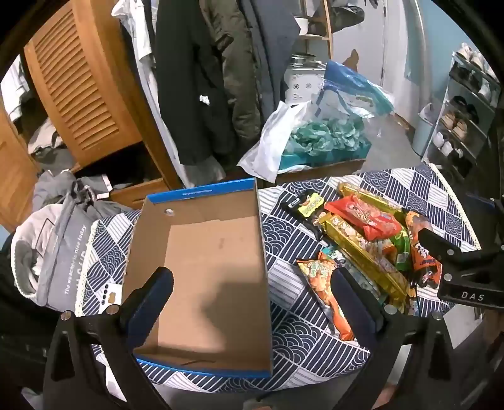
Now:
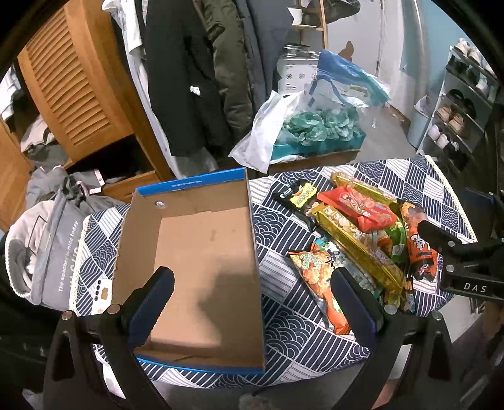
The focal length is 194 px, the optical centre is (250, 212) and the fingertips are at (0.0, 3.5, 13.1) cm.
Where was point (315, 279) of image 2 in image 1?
[322, 287]
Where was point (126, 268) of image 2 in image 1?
[135, 274]
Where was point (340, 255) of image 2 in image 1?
[347, 263]
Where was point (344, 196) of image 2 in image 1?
[351, 206]
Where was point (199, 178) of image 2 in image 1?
[209, 187]
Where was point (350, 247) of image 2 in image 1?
[356, 256]
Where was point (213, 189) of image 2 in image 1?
[222, 198]
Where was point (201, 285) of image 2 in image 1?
[210, 291]
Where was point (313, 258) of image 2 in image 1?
[320, 266]
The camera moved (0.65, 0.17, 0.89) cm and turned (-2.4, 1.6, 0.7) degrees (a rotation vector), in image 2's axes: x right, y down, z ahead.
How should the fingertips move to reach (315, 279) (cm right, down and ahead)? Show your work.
In image 1: (322, 287)
Lens distortion: too large to triangulate
Depth ≈ 25.2 cm
Right of the camera ≈ 9.1 cm
Down from the camera ≈ 9.5 cm
From the fingertips = (right, down, depth) - fingertips = (9.1, 9.5, 25.2) - (0.0, 3.5, 13.1) = (9.1, 6.0, 12.1) cm
Would the fingertips close on that exact spot? no
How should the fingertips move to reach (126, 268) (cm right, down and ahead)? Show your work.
In image 1: (135, 274)
Lens distortion: too large to triangulate
Depth ≈ 26.7 cm
Right of the camera ≈ -21.0 cm
Down from the camera ≈ 9.5 cm
From the fingertips = (right, down, depth) - fingertips = (-21.0, 9.5, 26.7) - (0.0, 3.5, 13.1) = (-21.0, 6.0, 13.6) cm
Would the fingertips close on that exact spot? no
